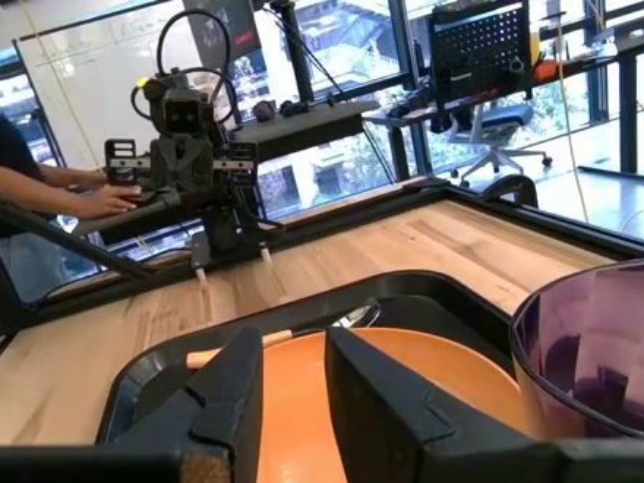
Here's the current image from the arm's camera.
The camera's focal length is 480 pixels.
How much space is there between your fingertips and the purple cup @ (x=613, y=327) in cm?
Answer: ~11.4 cm
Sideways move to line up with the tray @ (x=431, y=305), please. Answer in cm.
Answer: Right 16.9 cm
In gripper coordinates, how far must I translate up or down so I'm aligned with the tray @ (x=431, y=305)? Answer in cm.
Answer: Down 15.2 cm
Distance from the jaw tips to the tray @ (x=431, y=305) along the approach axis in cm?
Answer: ~34.1 cm
